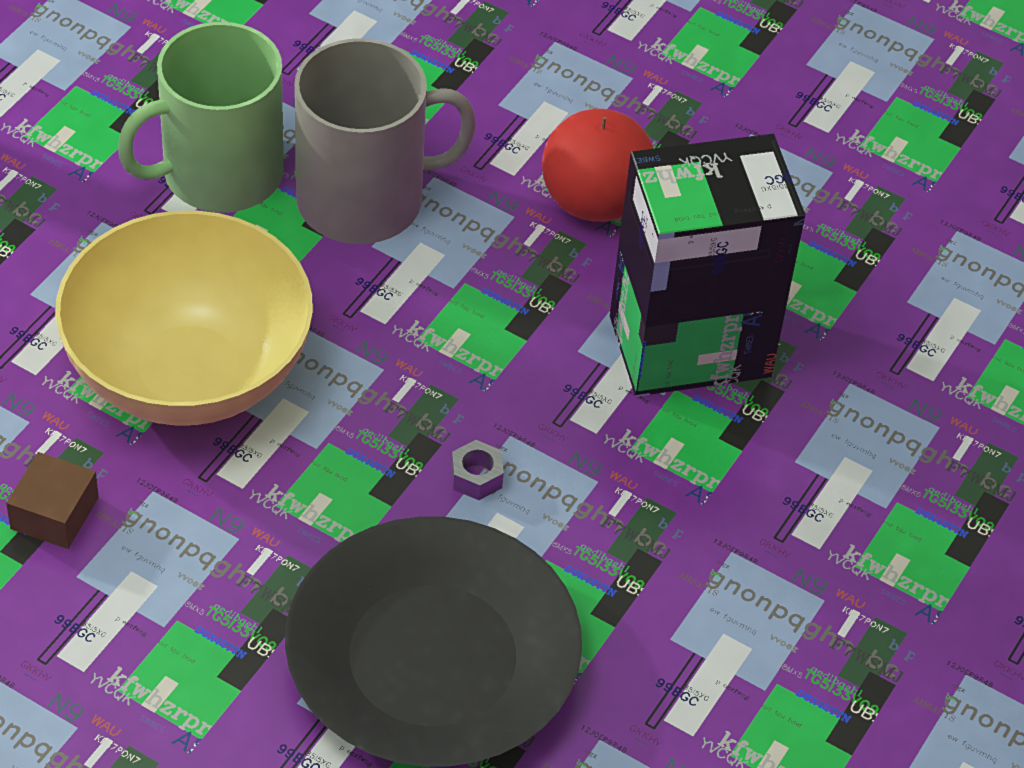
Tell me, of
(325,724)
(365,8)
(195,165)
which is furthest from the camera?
(365,8)

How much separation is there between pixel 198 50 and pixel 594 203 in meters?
0.296

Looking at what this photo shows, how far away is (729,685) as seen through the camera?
5.444 feet

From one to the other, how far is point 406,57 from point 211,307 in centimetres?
21.7

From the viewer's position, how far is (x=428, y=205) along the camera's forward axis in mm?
1896

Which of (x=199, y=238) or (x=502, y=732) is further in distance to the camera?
(x=199, y=238)

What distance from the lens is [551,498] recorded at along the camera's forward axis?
1741mm

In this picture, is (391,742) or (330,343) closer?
(391,742)

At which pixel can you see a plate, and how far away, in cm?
(433, 641), 166.3 cm

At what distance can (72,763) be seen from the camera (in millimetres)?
1600

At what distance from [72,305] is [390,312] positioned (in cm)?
21.8

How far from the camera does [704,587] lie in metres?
1.704

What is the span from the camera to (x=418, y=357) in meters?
1.809

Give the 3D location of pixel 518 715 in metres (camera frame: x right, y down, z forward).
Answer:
(0.004, 0.201, 1.622)

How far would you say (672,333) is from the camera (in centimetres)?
175.1

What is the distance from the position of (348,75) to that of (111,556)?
1.278ft

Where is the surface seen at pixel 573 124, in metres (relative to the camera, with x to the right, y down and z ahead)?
(0.043, -0.180, 1.857)

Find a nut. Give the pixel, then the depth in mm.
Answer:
[480, 458], 1749 mm

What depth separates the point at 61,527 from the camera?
1679 millimetres
